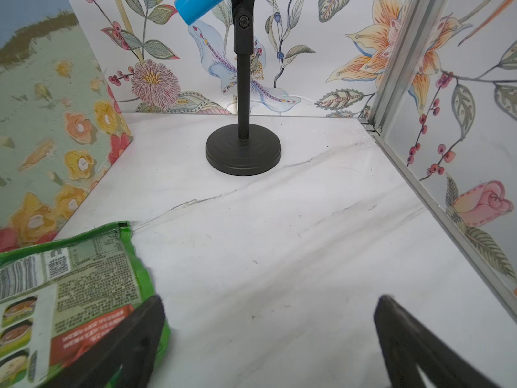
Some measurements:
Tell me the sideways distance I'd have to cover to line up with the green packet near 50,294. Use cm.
Left by 15.4 centimetres
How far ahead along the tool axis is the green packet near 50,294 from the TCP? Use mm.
45 millimetres
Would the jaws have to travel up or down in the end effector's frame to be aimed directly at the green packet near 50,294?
Down
